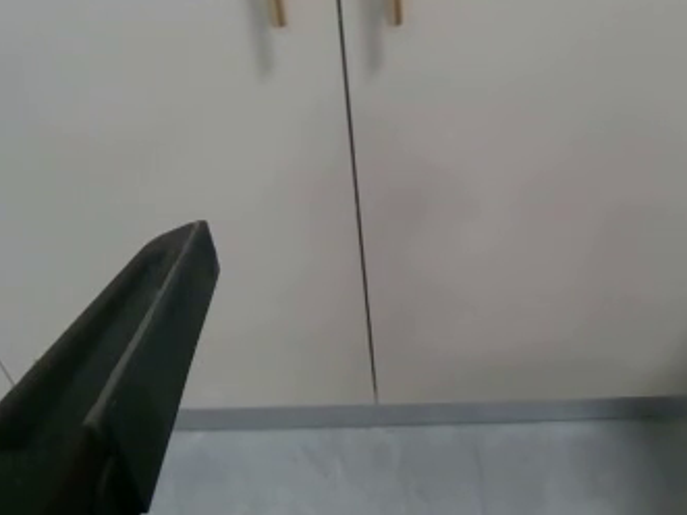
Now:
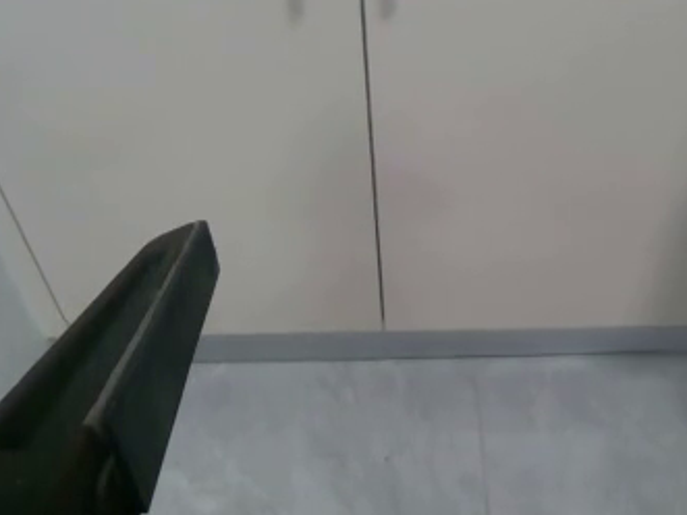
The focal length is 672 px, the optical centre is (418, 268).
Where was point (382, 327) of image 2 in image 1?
[375, 400]
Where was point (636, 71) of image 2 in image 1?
[665, 128]
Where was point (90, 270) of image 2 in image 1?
[43, 345]
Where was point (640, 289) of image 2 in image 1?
[663, 359]
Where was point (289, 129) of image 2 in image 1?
[262, 195]
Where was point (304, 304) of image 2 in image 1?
[286, 377]
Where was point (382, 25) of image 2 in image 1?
[368, 80]
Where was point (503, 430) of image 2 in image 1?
[510, 512]
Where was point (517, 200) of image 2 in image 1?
[526, 268]
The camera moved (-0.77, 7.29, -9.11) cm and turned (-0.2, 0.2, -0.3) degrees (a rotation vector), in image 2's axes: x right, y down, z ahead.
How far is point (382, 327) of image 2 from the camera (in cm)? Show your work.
Same point in image 1: (375, 400)
Lens distortion: small
Corrected for the turn = (375, 400) rotated by (0.2, -0.2, 0.3) degrees = (372, 397)
Disparity in y = 397 − 327 = 70 px
Pixels from centre = 397 − 268 = 129 px
Depth = (focal length × move down − pixels from centre × move ahead) ÷ disparity = (672 × 7.29 − 129 × (-9.11)) ÷ 70 = (4898.88 − (-1175.19)) ÷ 70 = 6074.07 ÷ 70 = 86.8 cm
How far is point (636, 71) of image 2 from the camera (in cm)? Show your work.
Same point in image 1: (665, 128)
Lens distortion: small
Corrected for the turn = (665, 128) rotated by (0.2, -0.2, 0.3) degrees = (663, 127)
Disparity in y = 127 − 71 = 56 px
Pixels from centre = 127 − 268 = -141 px
Depth = (focal length × move down − pixels from centre × move ahead) ÷ disparity = (672 × 7.29 − (-141) × (-9.11)) ÷ 56 = (4898.88 − 1284.51) ÷ 56 = 3614.37 ÷ 56 = 64.5 cm
